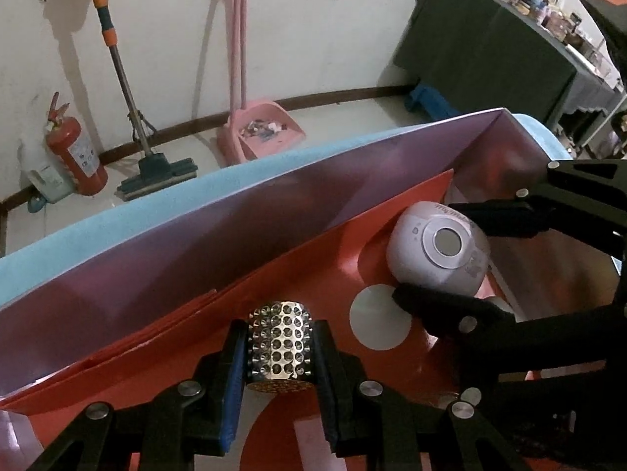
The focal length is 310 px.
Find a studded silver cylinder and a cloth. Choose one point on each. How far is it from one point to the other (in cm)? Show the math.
Studded silver cylinder: pixel (279, 325), depth: about 10.8 cm
Cloth: pixel (468, 43), depth: about 75.7 cm
Difference across the image: about 105.0 cm
Depth difference = 75.7 - 10.8 = 64.9 cm
Distance = sqrt(difference across the image^2 + depth difference^2) = sqrt(105.0^2 + 64.9^2) = 123.4 cm
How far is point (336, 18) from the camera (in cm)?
85.5
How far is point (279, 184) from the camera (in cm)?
8.8
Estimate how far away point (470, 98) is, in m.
0.88
